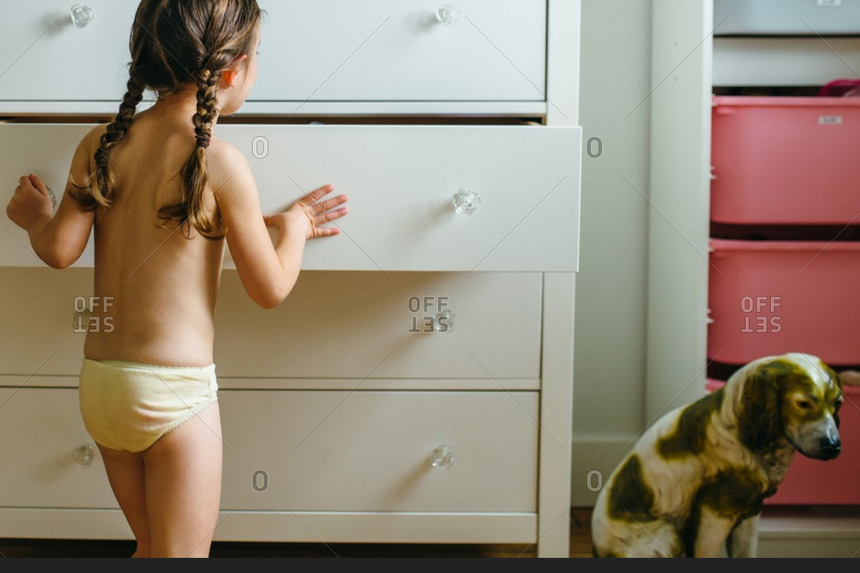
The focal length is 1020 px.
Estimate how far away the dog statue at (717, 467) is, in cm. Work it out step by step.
Edge pixels: (813, 355), (639, 557)
Real size ≈ 36.4 cm
Size in pixels = √((813 - 639)² + (557 - 355)²) = 267 px
Distance from the camera = focal length × real size / size in pixels = 1020 × 36.4 / 267 = 139.1 cm
